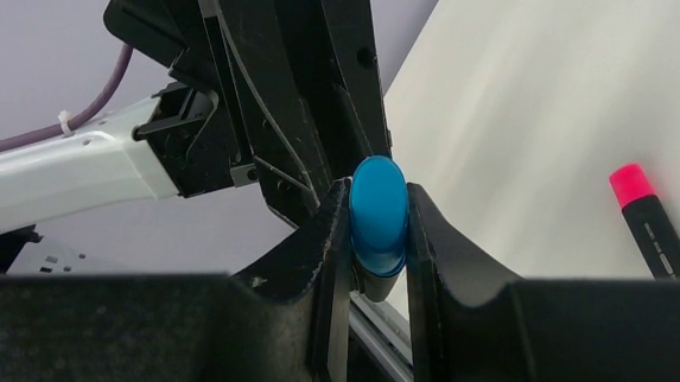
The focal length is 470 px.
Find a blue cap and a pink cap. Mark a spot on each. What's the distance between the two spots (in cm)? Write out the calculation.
Blue cap: at (376, 189), depth ≈ 12.1 cm
Pink cap: at (631, 184), depth ≈ 35.0 cm
Offset across the image ≈ 19.1 cm
Depth offset = 35.0 − 12.1 = 22.9 cm
Total distance = √(offset across the image² + depth offset²) = √(19.1² + 22.9²) = 29.8 cm
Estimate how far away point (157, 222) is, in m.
0.700
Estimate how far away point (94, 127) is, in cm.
31.3
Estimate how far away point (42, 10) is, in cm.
60.4
